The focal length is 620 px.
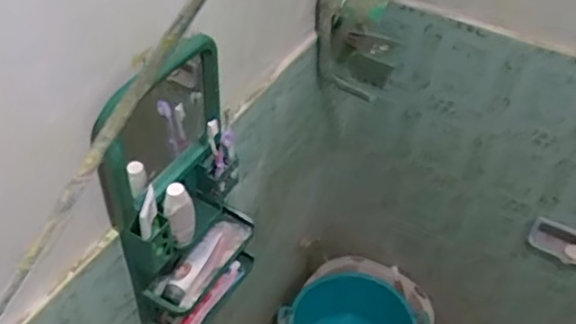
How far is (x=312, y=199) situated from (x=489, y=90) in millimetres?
610

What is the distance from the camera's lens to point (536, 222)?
5.673 ft

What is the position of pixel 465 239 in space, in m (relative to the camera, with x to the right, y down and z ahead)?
(0.530, 0.231, 1.873)

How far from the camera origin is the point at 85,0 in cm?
69.8

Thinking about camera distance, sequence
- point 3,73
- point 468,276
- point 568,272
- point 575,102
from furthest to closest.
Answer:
point 468,276 → point 568,272 → point 575,102 → point 3,73

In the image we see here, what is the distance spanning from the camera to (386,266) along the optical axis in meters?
2.126

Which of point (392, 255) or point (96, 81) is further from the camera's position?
point (392, 255)

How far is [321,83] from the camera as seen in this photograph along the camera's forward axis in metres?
1.555

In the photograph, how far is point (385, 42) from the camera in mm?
1586

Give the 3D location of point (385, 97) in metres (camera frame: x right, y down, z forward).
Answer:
(0.261, -0.173, 1.675)

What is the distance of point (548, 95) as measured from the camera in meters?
1.475

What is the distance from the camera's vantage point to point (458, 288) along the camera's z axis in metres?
2.045

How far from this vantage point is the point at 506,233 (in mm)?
1794

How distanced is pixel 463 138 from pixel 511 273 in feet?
1.598

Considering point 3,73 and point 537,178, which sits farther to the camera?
point 537,178

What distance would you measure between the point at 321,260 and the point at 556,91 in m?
0.919

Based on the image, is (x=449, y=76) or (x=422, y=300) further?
(x=422, y=300)

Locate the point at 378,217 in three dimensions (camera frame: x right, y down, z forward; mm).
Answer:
(283, 174, 1954)

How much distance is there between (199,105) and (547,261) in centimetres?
121.3

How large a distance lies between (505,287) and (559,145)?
1.907ft

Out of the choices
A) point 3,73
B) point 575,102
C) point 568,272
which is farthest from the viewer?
point 568,272

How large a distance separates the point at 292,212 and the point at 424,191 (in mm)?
397

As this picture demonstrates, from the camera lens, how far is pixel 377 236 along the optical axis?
2.021 m
